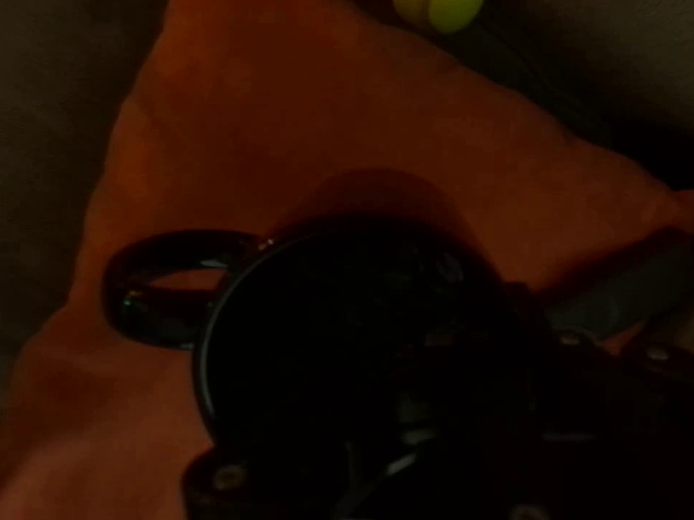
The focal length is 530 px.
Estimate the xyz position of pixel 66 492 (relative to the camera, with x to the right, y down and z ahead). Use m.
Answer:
(-0.155, 0.130, 0.311)

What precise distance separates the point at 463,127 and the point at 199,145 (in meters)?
0.137

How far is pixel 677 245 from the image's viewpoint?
12.11 inches

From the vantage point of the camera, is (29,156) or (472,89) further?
(29,156)

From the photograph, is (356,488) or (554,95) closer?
(356,488)

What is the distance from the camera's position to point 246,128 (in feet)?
0.893

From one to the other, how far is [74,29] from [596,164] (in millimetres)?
336

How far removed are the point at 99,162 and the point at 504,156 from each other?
0.280 metres

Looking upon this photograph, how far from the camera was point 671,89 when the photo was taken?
321 millimetres

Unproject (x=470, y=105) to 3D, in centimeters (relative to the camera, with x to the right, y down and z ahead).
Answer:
(6.7, -8.4, 28.3)

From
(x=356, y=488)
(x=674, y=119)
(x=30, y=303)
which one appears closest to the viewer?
(x=356, y=488)

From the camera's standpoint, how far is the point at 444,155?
0.279 meters

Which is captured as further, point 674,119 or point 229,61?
point 674,119

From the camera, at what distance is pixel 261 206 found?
10.97 inches

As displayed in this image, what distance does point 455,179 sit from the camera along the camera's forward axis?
0.919ft

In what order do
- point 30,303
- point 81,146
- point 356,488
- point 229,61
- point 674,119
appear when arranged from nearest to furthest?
point 356,488
point 229,61
point 674,119
point 81,146
point 30,303

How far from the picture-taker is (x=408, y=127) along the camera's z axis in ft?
0.902

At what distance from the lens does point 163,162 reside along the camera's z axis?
0.915ft

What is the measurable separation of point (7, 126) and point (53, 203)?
5.7 cm

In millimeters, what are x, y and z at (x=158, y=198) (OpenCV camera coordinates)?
(-95, -32, 281)

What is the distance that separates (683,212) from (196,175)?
0.295m

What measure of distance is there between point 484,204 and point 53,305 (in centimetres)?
33.6

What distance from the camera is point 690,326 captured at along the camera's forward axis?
33.5 cm
